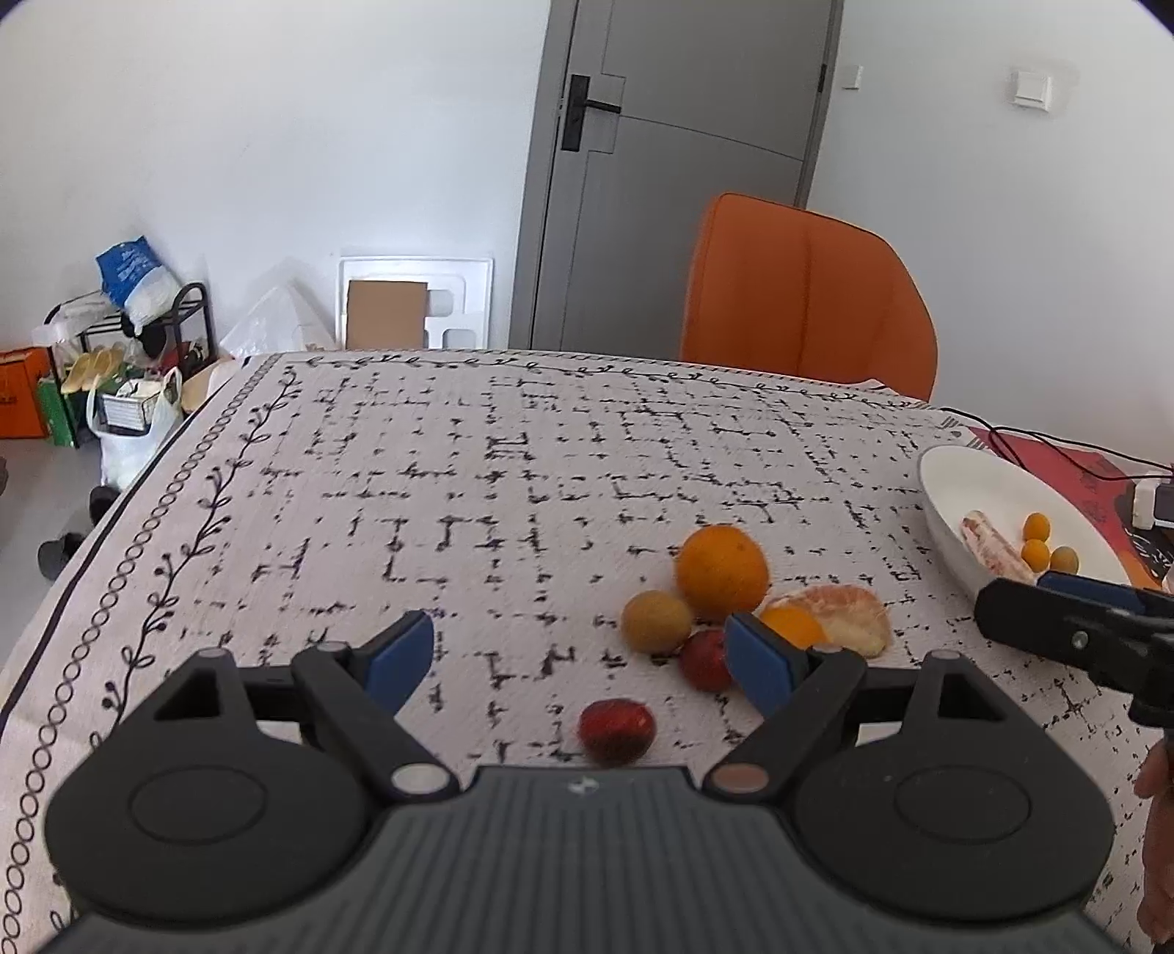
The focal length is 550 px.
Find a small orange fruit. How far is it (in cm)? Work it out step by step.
Pixel: (723, 574)
Opposite edges: (677, 586), (764, 557)
Apparent size = sqrt((764 - 677)^2 + (586 - 557)^2) = 92 px
Physical size: about 3.9 cm
Depth = focal length * physical size / apparent size = 550 * 3.9 / 92 = 23.3 cm
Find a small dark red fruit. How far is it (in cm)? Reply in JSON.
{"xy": [617, 730], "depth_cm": 16.3}
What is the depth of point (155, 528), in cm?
21.8
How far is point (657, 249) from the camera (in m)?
1.54
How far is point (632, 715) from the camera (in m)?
0.17
